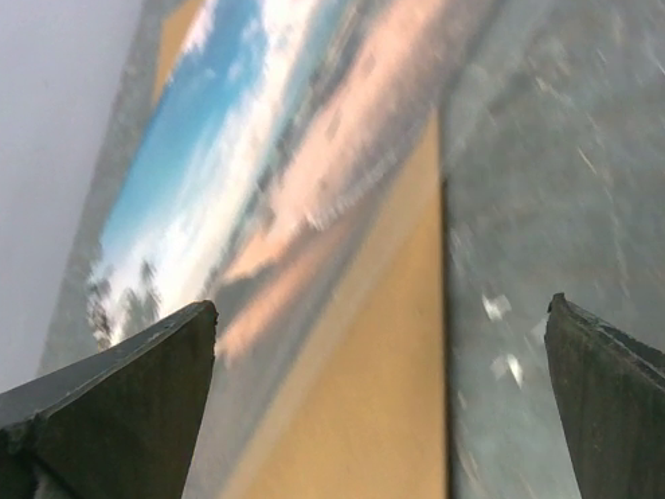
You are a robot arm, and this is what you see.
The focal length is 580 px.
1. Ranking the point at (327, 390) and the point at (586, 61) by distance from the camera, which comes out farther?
the point at (327, 390)
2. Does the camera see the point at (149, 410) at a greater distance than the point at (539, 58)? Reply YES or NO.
NO
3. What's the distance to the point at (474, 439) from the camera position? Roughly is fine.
0.22 m
